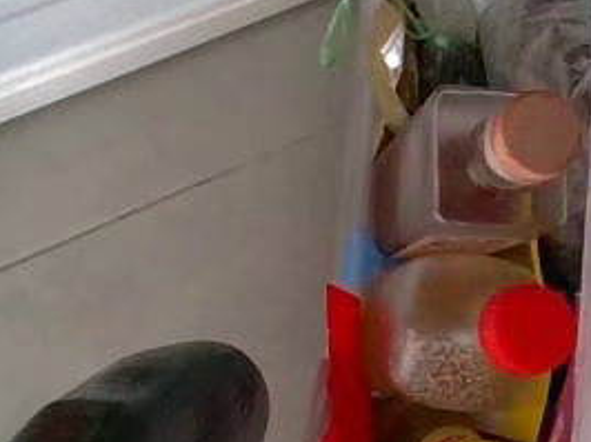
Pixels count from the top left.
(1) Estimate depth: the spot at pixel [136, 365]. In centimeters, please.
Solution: Estimated at 9.4 centimeters.
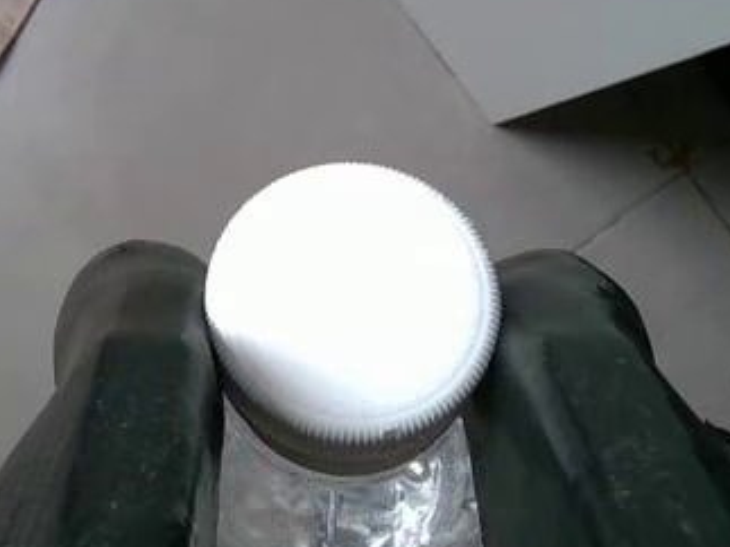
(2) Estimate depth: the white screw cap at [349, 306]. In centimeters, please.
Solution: Estimated at 8.1 centimeters.
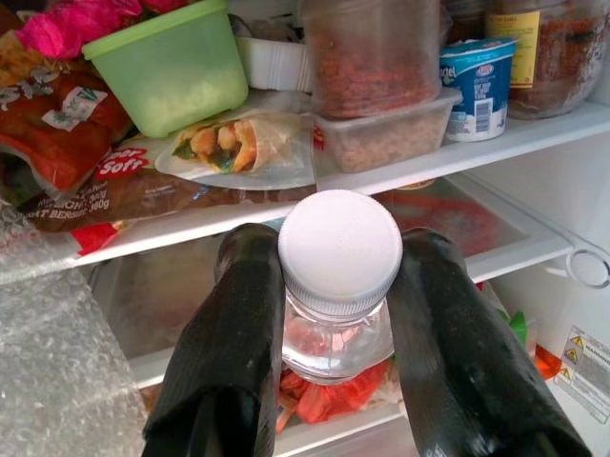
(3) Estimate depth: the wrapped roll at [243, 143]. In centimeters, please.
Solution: Estimated at 29.2 centimeters.
